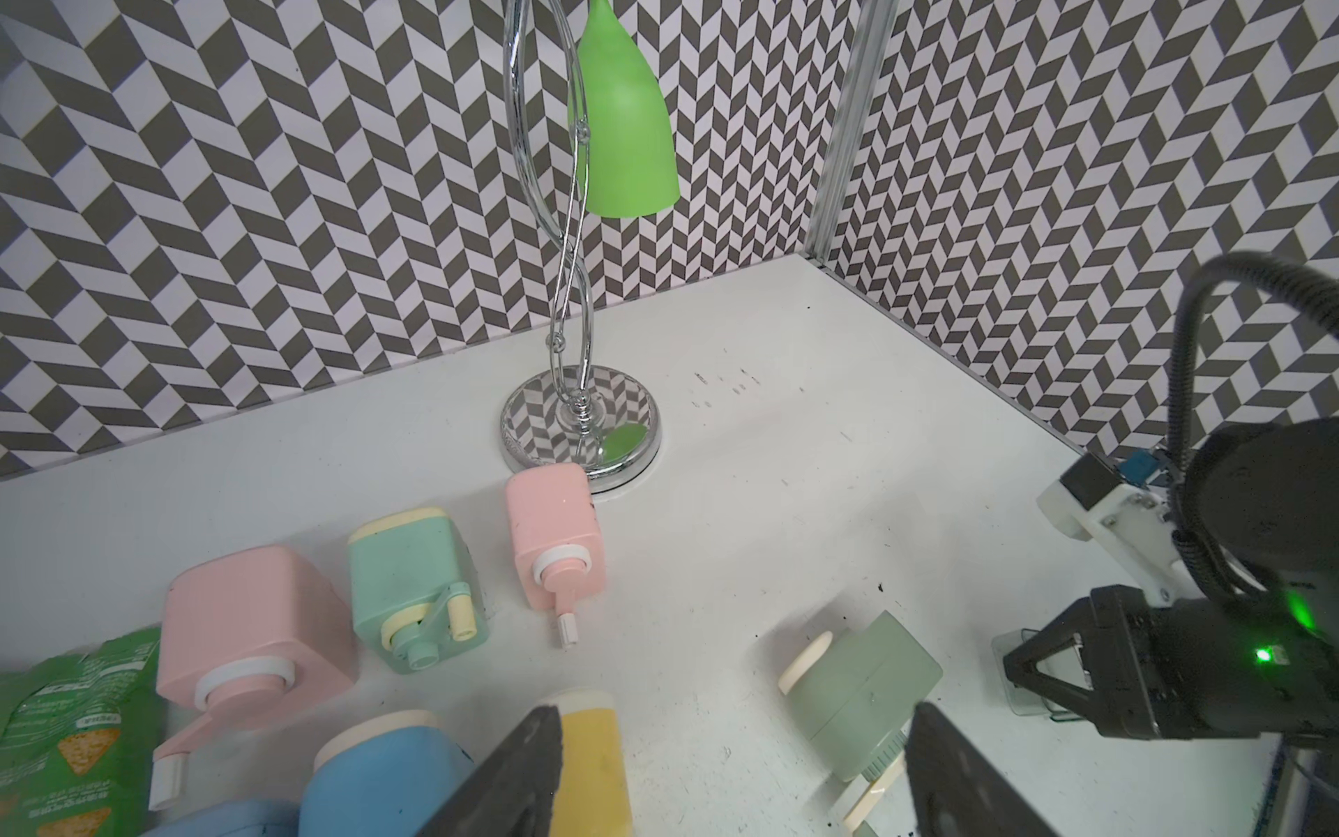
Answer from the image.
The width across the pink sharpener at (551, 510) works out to 55 mm.
